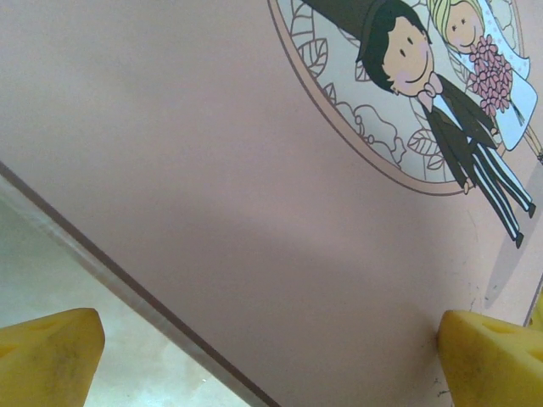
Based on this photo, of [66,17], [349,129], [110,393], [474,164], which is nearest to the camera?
[66,17]

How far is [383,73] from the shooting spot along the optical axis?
94mm

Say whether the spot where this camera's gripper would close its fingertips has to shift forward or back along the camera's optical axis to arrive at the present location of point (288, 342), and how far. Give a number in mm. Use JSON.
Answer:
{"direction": "back", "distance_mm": 20}

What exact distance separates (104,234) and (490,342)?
0.276ft

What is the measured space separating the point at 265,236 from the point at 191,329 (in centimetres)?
2.4

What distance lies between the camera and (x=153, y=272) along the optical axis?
0.207 feet

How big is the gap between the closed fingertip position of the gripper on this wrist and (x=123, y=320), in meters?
0.07

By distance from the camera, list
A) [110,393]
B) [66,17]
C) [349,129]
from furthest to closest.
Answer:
[110,393] → [349,129] → [66,17]

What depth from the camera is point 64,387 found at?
0.259 feet

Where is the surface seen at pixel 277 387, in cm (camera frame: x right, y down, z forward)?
(0.2, 3.9, 7.1)

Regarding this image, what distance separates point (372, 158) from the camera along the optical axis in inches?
3.50

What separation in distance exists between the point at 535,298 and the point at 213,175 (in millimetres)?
125

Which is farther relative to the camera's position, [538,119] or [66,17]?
[538,119]

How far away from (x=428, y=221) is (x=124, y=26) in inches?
3.57

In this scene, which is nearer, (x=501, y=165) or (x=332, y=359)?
(x=332, y=359)

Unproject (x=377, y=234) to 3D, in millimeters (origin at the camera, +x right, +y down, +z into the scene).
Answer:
(29, 7, 88)

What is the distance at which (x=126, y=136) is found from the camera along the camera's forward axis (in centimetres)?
6.3

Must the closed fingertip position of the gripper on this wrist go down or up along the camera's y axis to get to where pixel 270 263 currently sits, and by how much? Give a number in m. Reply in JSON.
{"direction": "up", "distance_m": 0.022}

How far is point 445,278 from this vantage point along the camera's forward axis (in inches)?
3.85

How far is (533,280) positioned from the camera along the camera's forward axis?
11.9 cm

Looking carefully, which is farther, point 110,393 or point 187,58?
point 110,393

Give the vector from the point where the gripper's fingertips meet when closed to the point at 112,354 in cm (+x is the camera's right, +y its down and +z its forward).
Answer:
(-6.2, 2.5, 3.8)

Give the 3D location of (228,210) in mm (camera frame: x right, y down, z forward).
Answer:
(-8, 1, 70)

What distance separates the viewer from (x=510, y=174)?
11.8cm

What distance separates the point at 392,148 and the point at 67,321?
0.10m

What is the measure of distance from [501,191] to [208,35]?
0.11 m

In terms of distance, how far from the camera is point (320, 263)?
79mm
